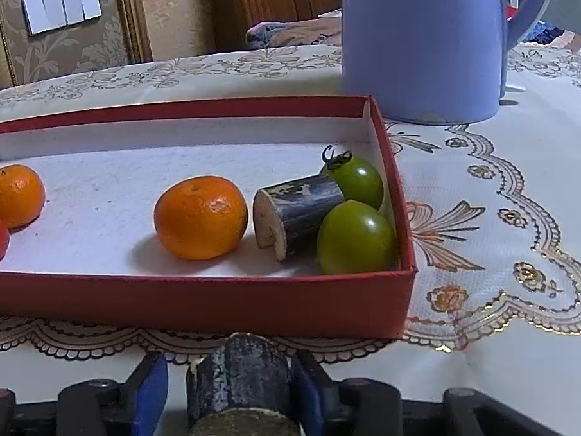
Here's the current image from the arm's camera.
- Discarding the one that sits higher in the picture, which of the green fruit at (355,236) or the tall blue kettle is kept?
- The green fruit.
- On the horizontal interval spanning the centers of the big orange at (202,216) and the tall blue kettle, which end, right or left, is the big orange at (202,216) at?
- Left.
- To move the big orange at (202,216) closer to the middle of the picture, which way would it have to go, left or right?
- Right.
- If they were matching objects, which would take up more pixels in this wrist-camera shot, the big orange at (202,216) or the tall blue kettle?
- The big orange.
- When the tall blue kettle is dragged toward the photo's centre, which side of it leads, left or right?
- Left.
